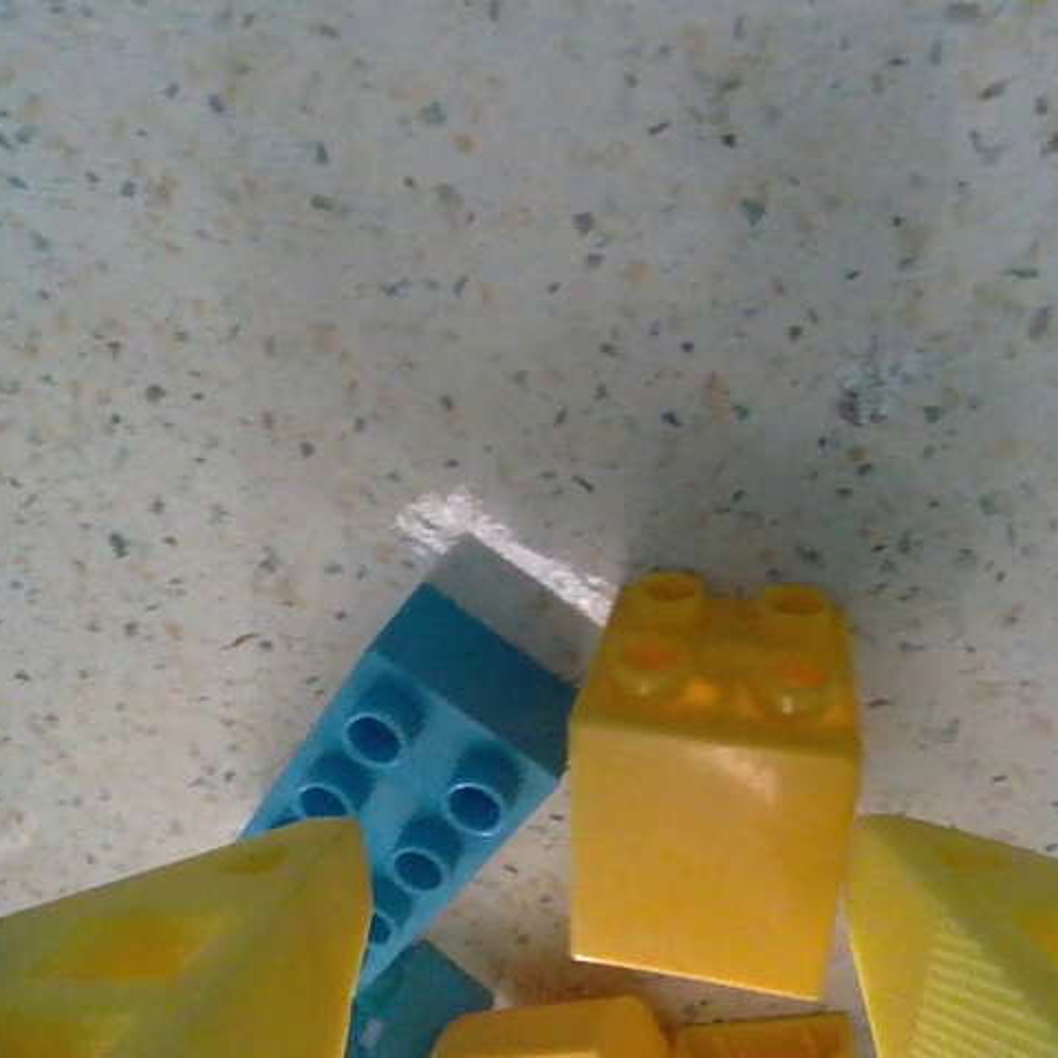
Could you tell me the width of the yellow brick at [713, 728] (cm)?
3.1 cm

How much does the yellow brick at [713, 728] measure along its longest side (cm)?
4.7 cm

Tell me: the blue brick at [439, 739] or the yellow brick at [713, 728], which is nearer the camera?
the yellow brick

